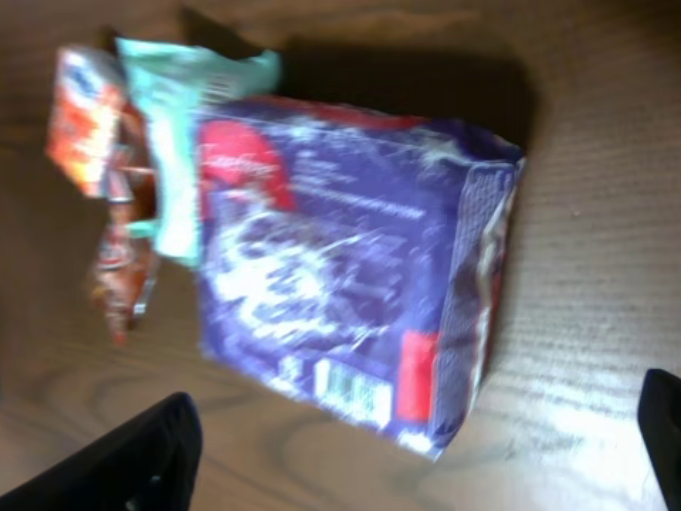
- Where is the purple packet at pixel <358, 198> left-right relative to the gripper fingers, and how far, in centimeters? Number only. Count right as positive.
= -1.6
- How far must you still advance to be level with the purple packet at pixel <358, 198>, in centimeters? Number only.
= 7.2
